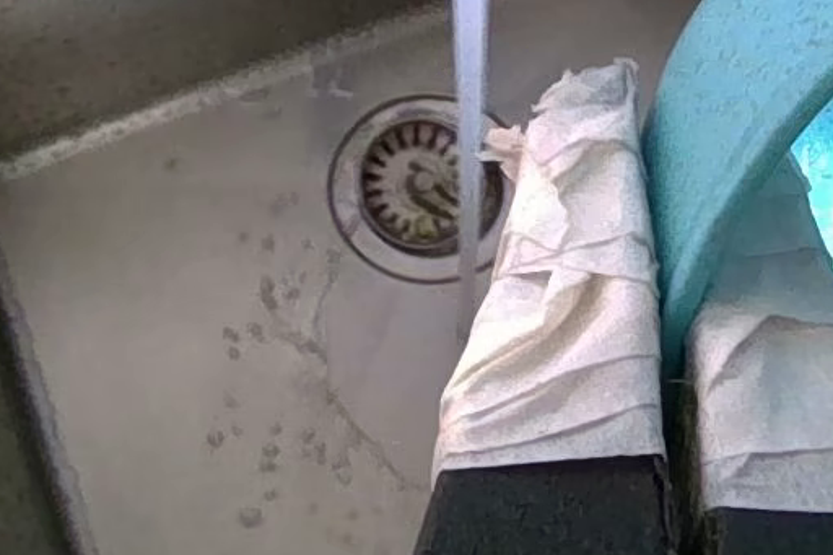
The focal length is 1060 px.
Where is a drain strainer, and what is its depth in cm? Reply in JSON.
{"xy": [394, 158], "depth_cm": 62.5}
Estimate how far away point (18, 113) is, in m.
0.56
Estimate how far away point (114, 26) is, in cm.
54.1
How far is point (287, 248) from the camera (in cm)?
59.5
